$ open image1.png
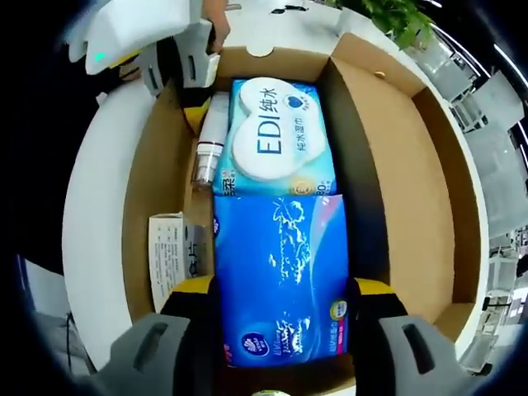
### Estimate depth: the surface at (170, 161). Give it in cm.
approx. 14 centimeters

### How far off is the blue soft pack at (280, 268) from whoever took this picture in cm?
approx. 11 centimeters

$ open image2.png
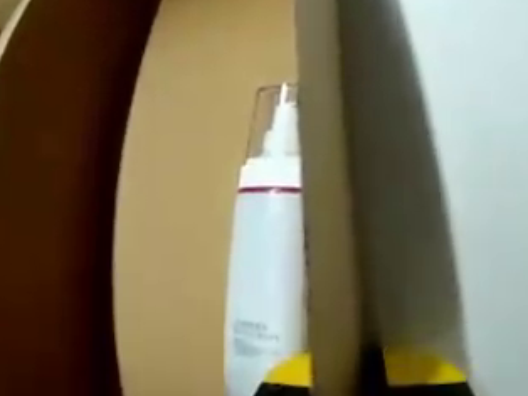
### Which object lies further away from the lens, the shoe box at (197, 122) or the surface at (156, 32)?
the surface at (156, 32)

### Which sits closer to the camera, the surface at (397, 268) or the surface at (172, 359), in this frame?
the surface at (397, 268)

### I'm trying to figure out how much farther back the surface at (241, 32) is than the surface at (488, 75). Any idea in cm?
approx. 6 centimeters

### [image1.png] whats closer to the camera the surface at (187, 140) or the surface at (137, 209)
the surface at (137, 209)

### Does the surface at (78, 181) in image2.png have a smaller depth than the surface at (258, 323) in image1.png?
no

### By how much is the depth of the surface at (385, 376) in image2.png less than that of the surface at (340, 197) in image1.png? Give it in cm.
5 centimeters

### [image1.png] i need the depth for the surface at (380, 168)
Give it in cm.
approx. 10 centimeters

